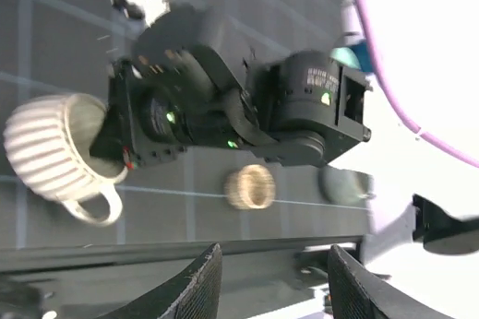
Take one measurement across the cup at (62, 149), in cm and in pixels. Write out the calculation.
Physical size ≈ 13.5 cm
Endpoints: (44, 97), (88, 223)
Apparent size = √((88 − 44)² + (223 − 97)²) = 133 px
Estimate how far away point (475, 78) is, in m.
0.858
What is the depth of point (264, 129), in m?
0.282
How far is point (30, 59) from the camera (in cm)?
39.8
